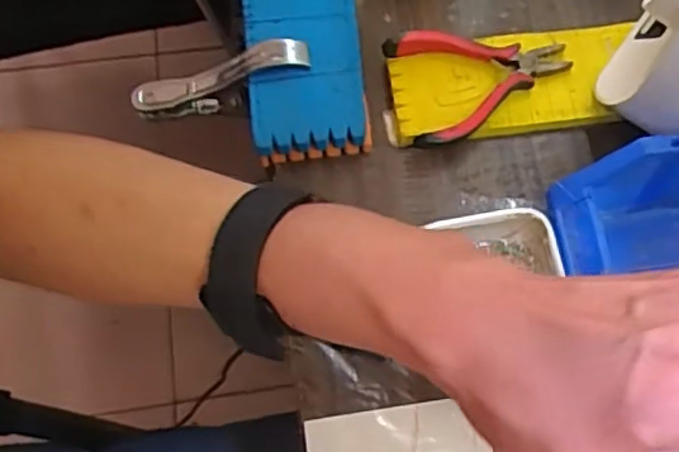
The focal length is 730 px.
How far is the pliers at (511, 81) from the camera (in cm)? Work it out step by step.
Edges: (387, 65), (571, 65)
Actual size parallel to the image plane ≈ 11.8 cm
Size in the image = 571 − 387 = 184 px
Distance = focal length × actual size / size in the image = 730 × 11.8 / 184 = 46.8 cm
